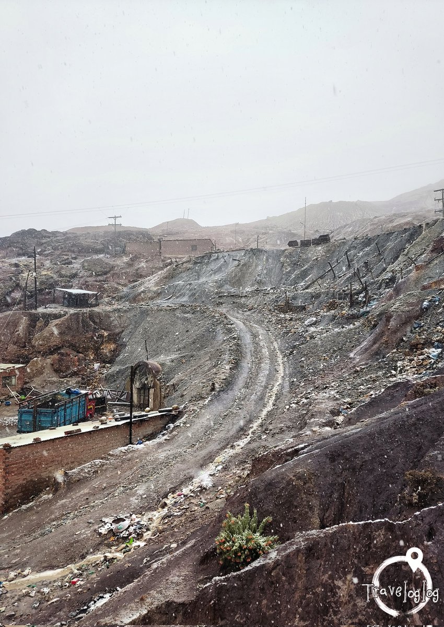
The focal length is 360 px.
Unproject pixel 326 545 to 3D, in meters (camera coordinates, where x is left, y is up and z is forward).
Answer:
(-1.36, -3.01, 4.63)

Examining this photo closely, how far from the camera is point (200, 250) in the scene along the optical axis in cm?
5684

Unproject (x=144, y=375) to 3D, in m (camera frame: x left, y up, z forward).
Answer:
(4.64, -3.76, 21.44)

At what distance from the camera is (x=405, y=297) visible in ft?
63.2

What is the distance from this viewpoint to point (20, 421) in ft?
59.7

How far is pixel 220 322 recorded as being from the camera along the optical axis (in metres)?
28.4

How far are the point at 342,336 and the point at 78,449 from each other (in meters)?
15.1

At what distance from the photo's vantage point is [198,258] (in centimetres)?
4866

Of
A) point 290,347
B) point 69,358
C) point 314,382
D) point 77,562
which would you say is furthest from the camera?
point 69,358

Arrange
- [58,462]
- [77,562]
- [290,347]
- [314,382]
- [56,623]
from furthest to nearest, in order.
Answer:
[290,347], [314,382], [58,462], [77,562], [56,623]

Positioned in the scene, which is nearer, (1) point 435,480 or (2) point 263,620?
(2) point 263,620

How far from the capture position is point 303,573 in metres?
4.47

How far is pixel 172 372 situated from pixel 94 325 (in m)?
13.9

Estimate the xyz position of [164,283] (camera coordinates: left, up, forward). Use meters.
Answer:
(7.45, 3.88, 45.91)

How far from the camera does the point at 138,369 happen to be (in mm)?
21875

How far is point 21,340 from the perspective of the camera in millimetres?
32500

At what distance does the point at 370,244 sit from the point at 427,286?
62.5 feet

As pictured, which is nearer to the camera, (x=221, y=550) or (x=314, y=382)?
(x=221, y=550)

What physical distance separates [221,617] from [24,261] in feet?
225

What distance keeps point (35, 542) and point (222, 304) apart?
2842cm

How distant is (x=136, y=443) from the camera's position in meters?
15.8

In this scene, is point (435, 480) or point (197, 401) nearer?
point (435, 480)

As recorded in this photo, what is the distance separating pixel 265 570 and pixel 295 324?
2335 cm
